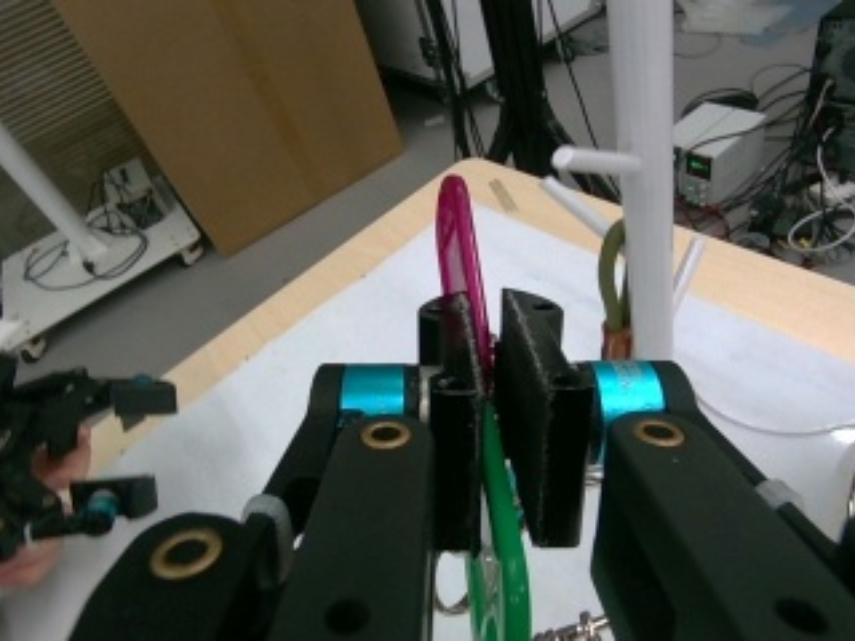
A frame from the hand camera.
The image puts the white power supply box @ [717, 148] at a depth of 133.2 centimetres.
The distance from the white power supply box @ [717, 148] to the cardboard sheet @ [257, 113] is 122.8 centimetres.
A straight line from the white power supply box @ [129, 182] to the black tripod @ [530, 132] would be 138.4 centimetres long.
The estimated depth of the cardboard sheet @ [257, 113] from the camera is 168.0 centimetres.
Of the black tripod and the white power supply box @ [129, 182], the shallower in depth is the black tripod.
